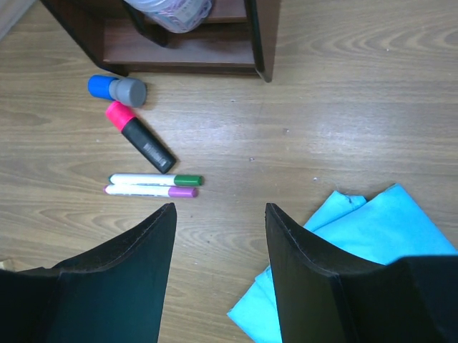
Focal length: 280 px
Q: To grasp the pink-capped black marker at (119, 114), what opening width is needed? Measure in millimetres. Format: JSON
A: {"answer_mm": 26}
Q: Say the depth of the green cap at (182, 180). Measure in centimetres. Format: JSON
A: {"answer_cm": 32.2}
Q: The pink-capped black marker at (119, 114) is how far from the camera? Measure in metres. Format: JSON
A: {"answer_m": 0.333}
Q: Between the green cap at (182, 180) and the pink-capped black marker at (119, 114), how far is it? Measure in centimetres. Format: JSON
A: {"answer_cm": 11.0}
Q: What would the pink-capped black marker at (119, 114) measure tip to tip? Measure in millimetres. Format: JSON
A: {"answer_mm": 107}
